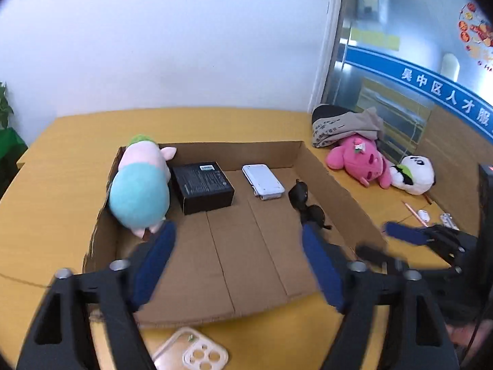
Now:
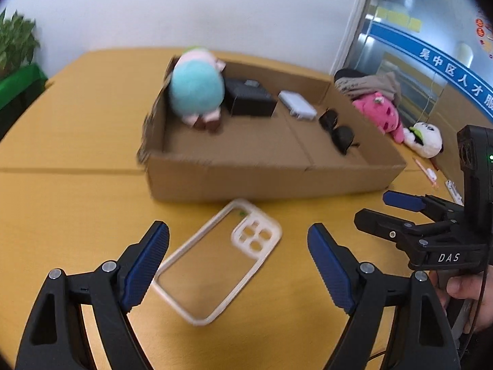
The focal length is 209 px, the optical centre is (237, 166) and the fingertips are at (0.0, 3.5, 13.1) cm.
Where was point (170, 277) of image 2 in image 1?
out of view
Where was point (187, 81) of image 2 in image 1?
[125, 200]
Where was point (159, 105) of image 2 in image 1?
[100, 229]
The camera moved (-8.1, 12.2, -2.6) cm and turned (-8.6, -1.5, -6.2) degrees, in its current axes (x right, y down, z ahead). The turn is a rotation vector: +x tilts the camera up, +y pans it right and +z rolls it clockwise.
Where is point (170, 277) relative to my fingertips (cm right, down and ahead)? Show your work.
In image 1: out of view, so can't triangulate
Depth: about 18.3 cm
Right of the camera: about -6.8 cm
Down from the camera: about 11.3 cm
Offset = (right, down, depth) - fingertips = (-6.8, 11.3, 18.3) - (0.0, 3.5, 13.1) = (-6.8, 7.8, 5.2) cm
Between the fingers? no
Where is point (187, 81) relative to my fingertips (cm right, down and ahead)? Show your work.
In image 1: (125, 200)
Lens distortion: too large to triangulate
Depth: about 29.9 cm
Right of the camera: about -7.7 cm
Down from the camera: about -13.1 cm
Offset = (right, down, depth) - fingertips = (-7.7, -13.1, 29.9) - (0.0, 3.5, 13.1) = (-7.7, -16.6, 16.8) cm
Between the fingers? no
